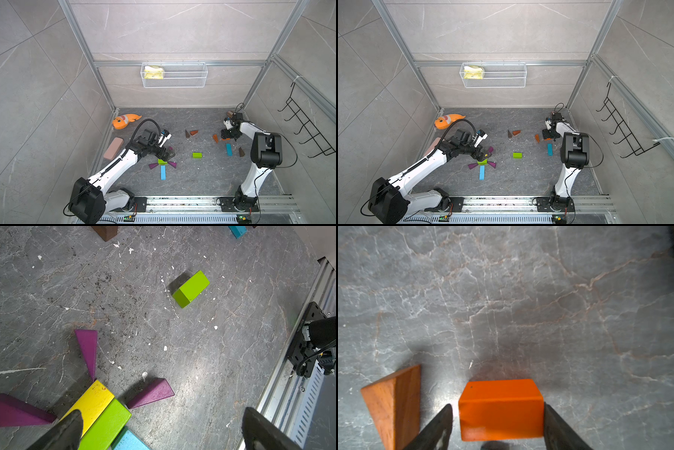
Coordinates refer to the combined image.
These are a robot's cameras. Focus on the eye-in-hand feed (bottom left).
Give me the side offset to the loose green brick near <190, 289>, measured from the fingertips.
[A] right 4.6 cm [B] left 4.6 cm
[A]
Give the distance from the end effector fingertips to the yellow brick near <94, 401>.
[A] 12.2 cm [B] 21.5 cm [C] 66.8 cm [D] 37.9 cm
[A]
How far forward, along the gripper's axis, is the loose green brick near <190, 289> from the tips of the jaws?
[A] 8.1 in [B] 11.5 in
[A]
